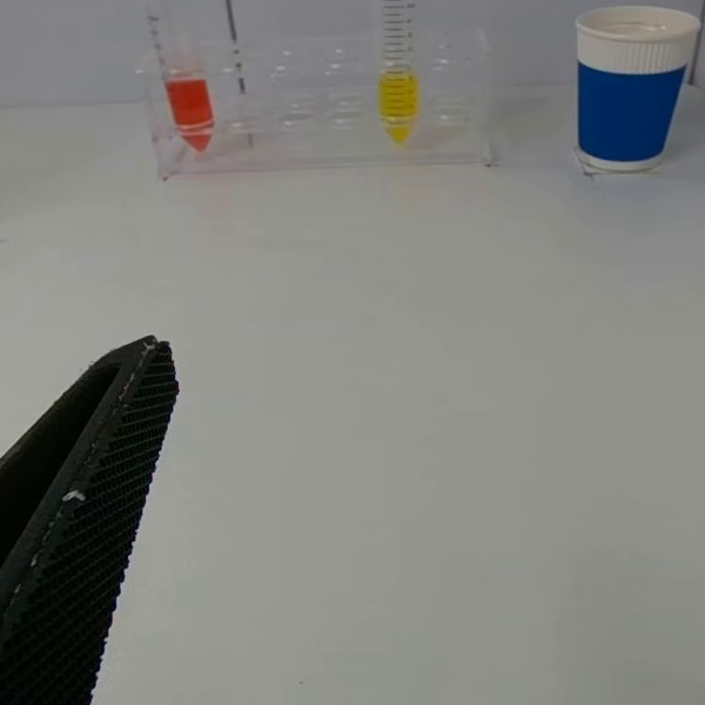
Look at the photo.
Q1. Compute the depth of the blue-and-white paper cup at (636,39) in camera coordinates.
a: 0.224 metres b: 0.110 metres c: 0.457 metres
A1. c

Q2. Any idea how wide the blue-and-white paper cup at (636,39) is?
a: 0.089 metres b: 0.031 metres c: 0.044 metres d: 0.063 metres
A2. d

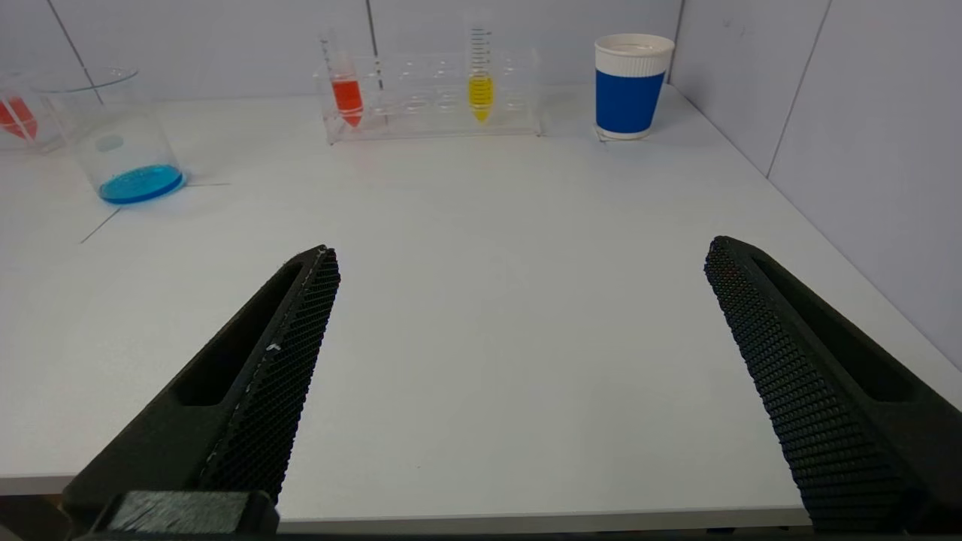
Q3. Compute the depth of the blue-and-white paper cup at (633,55) in camera coordinates.
a: 0.864 metres b: 0.457 metres c: 0.241 metres
A3. b

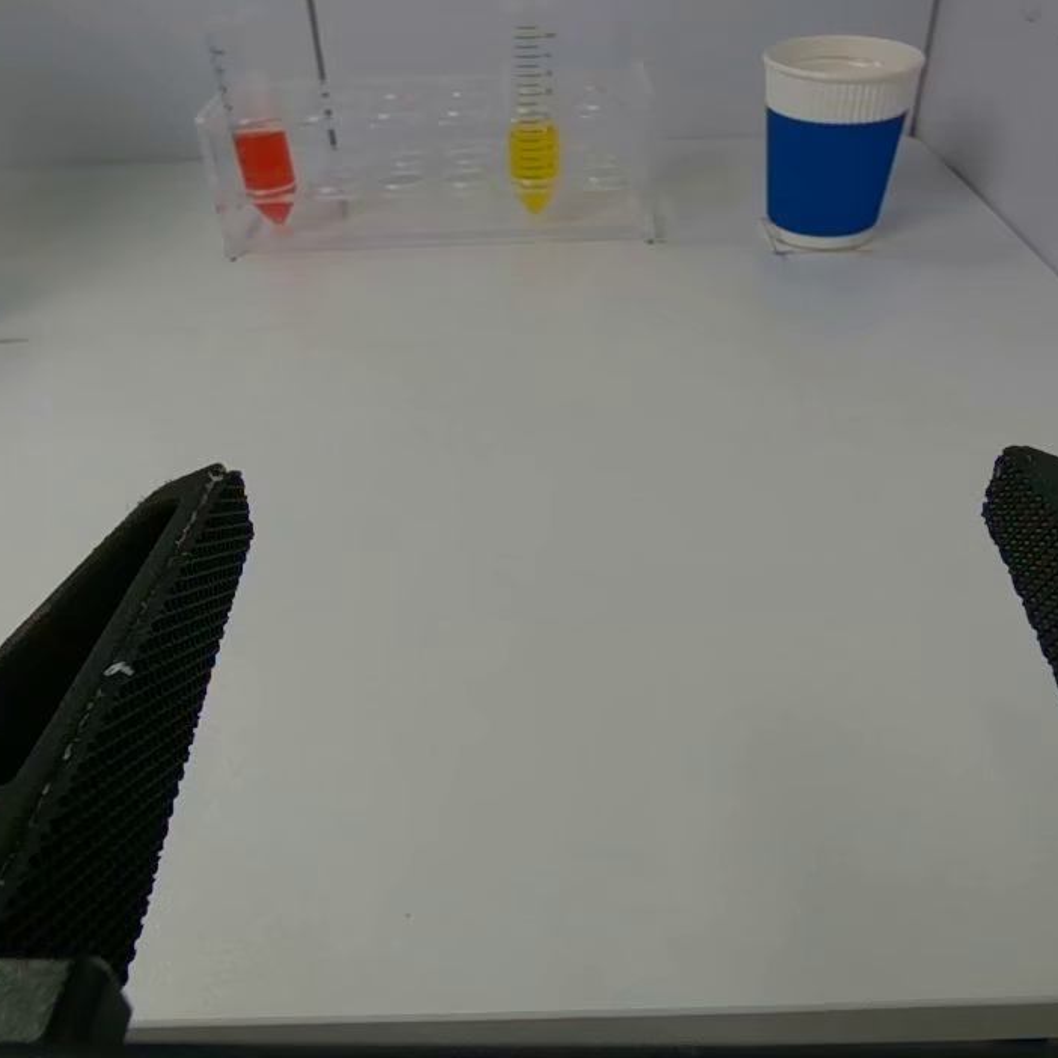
Q4. Compute the depth of the blue-and-white paper cup at (840,80) in camera coordinates.
a: 0.792 metres b: 2.405 metres c: 0.454 metres d: 1.380 metres
A4. c

